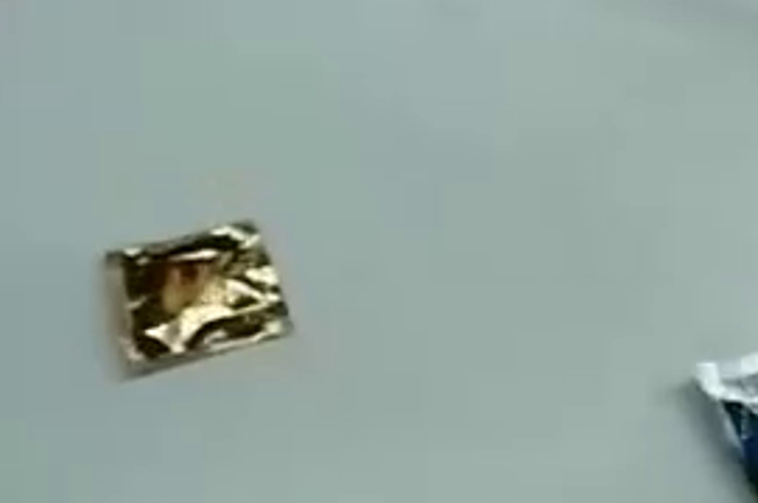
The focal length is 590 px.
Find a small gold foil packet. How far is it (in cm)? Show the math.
Position in the image: (197, 297)
Edges: (118, 313), (276, 274)
Size in the image = √((276 - 118)² + (313 - 274)²) = 163 px
Real size ≈ 6.2 cm
Depth = focal length × real size / size in the image = 590 × 6.2 / 163 = 22.4 cm
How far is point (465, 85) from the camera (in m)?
0.347
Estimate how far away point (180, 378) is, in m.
0.193
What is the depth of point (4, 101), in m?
0.311
